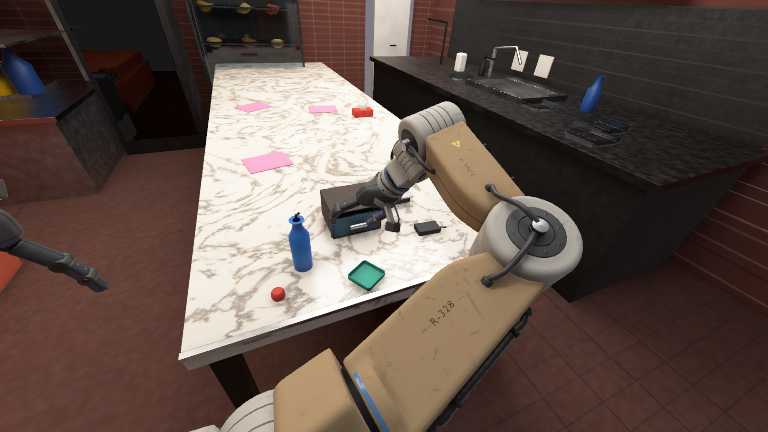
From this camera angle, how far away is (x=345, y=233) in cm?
107.2

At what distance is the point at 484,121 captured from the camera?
7.879ft

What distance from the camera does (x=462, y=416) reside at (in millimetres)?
1417

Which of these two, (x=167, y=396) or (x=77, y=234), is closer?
(x=167, y=396)

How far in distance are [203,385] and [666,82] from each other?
3682 millimetres

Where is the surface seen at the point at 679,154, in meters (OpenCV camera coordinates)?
(1.743, -0.363, 1.709)

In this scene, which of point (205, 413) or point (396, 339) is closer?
point (396, 339)

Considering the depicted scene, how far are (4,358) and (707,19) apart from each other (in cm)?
469.2

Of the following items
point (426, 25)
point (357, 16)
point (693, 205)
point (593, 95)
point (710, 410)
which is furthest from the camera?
point (426, 25)

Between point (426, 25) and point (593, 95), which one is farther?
point (426, 25)

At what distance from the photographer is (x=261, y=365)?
61.45 inches

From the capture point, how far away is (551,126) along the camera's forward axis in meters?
2.003

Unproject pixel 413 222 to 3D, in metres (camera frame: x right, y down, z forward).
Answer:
(0.119, 0.026, 1.169)

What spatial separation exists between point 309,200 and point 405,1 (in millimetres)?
4366

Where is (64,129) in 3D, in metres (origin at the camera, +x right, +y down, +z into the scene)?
(-2.706, -0.733, 2.454)

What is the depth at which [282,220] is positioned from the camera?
1134mm

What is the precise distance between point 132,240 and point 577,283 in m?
3.285

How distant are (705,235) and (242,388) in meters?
3.195

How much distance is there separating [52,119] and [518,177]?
366.8 cm

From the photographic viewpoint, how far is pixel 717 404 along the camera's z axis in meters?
1.526

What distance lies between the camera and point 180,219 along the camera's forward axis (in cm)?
251.2

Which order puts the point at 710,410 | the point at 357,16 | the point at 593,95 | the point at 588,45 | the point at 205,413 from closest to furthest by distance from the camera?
the point at 205,413, the point at 710,410, the point at 593,95, the point at 588,45, the point at 357,16

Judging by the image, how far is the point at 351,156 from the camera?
64.25 inches
